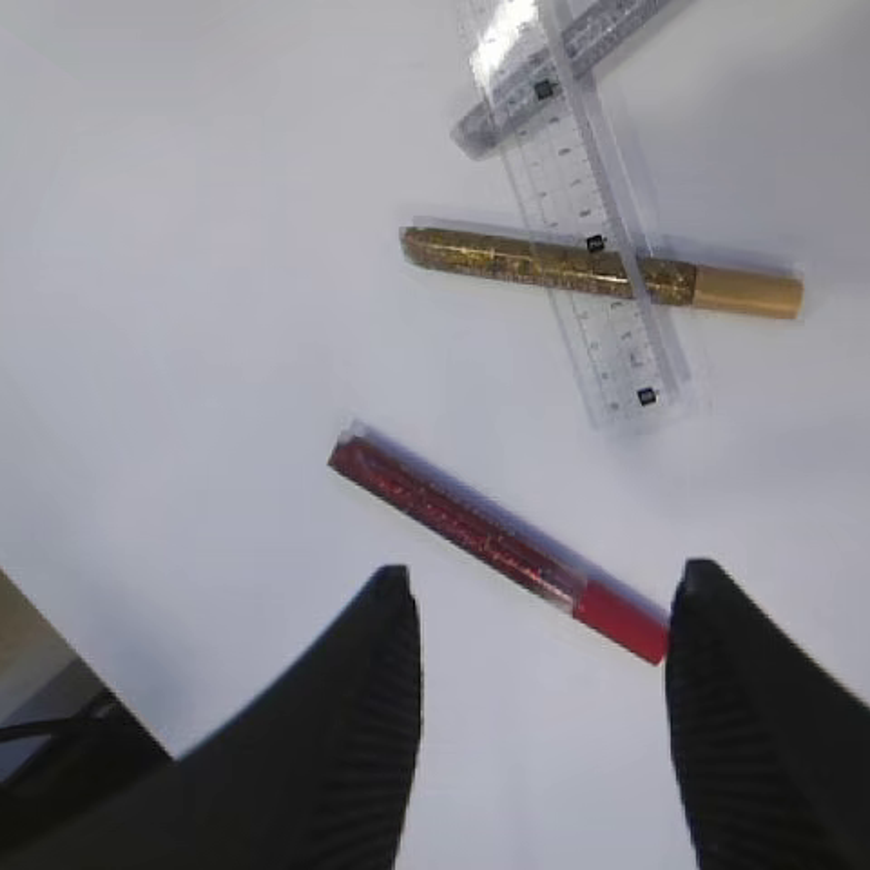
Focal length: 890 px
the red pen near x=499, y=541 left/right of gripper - Left.
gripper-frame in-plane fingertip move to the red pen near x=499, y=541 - 1 centimeter to the left, 9 centimeters down.
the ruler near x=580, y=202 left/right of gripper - Right.
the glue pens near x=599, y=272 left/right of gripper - Right.
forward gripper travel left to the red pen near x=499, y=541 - 15 centimeters.
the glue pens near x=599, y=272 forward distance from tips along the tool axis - 17 centimeters.
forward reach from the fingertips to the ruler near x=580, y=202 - 19 centimeters.
